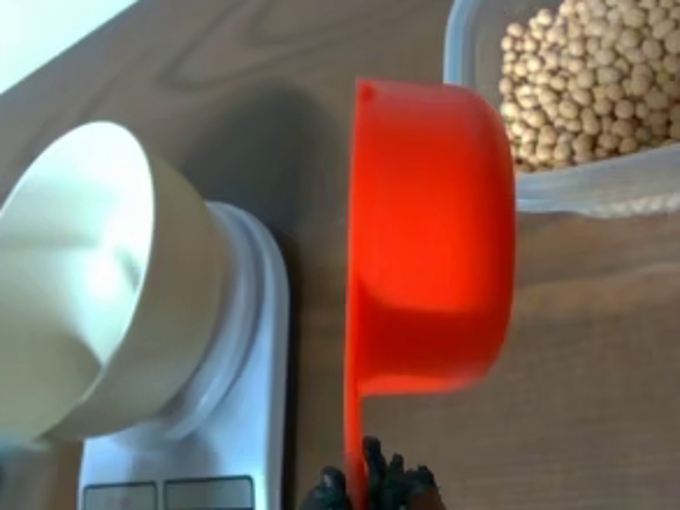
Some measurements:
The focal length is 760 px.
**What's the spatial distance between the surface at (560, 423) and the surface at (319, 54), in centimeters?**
27.0 centimetres

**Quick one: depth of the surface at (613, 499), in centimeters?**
27.1 centimetres

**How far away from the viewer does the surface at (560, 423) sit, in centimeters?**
29.2 centimetres

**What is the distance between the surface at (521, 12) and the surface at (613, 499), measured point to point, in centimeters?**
19.2 centimetres

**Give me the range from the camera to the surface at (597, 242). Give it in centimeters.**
30.7 centimetres

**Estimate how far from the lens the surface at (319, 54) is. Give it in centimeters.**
46.0 centimetres

